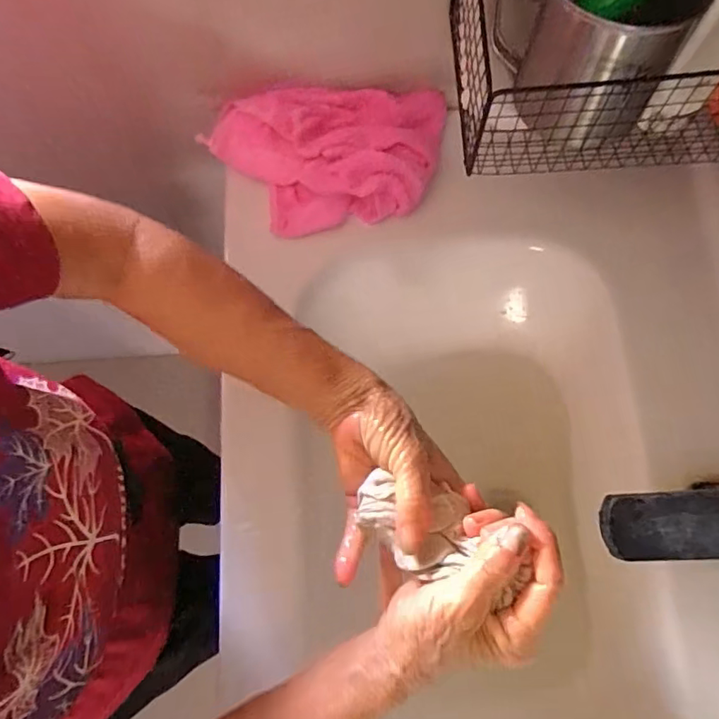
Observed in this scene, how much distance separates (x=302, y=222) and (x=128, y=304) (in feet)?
0.726

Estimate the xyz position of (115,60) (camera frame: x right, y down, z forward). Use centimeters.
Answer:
(-21.2, -26.0, 46.6)

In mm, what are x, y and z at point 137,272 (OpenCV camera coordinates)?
(-136, -53, 327)

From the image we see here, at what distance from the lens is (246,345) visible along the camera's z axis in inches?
13.96

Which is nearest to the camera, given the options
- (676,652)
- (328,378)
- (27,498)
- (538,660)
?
(27,498)

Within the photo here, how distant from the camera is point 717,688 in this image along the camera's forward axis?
42.7 cm

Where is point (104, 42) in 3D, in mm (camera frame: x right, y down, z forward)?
(-212, -264, 447)

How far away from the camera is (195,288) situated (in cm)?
34.0

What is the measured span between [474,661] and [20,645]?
23.0cm

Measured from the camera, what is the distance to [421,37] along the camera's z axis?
49.8cm

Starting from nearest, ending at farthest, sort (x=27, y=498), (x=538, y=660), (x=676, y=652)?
(x=27, y=498)
(x=676, y=652)
(x=538, y=660)

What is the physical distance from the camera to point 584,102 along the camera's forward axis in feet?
1.079

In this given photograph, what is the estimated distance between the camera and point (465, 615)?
28.7 cm

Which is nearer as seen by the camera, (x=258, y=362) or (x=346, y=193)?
(x=258, y=362)

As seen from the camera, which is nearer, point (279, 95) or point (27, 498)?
point (27, 498)

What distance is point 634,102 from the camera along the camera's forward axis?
331mm

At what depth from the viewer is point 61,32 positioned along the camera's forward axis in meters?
0.431

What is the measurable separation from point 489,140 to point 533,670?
1.512ft

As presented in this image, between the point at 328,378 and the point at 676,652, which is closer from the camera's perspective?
the point at 328,378

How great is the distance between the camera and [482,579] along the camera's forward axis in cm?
28.9

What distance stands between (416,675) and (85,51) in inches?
20.90

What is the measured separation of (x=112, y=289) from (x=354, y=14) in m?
0.325

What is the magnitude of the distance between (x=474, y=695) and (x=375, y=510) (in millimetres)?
291
